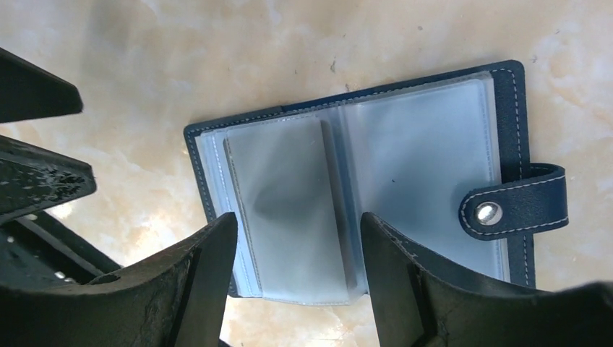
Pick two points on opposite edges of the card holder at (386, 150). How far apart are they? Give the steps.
Actual span ~ 15.3 cm
Edges: (204, 204), (527, 172)
Span in pixels = sqrt((527 - 204)**2 + (204 - 172)**2) = 325 px
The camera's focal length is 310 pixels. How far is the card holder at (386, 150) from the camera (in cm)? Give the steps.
Distance = focal length * actual span / span in pixels = 310 * 15.3 / 325 = 14.6 cm
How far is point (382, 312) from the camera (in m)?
0.111
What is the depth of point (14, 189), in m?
0.098
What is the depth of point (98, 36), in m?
0.170
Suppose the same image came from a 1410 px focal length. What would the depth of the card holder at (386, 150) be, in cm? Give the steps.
Distance = focal length * actual span / span in pixels = 1410 * 15.3 / 325 = 66.4 cm
